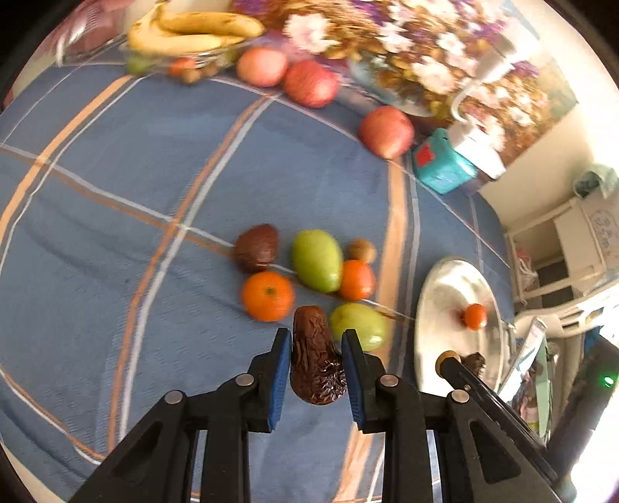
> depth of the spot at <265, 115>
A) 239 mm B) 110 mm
A)
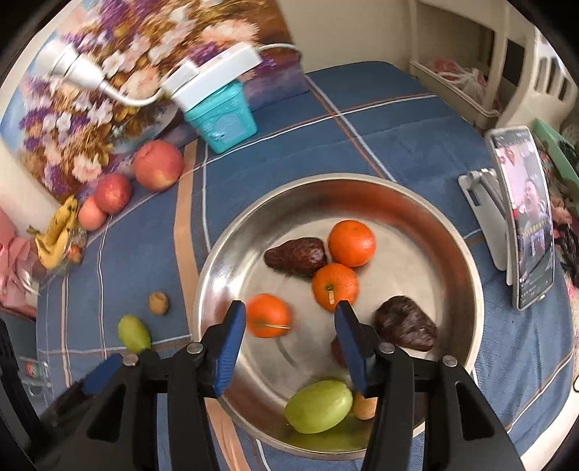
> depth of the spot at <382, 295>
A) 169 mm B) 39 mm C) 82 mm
A)
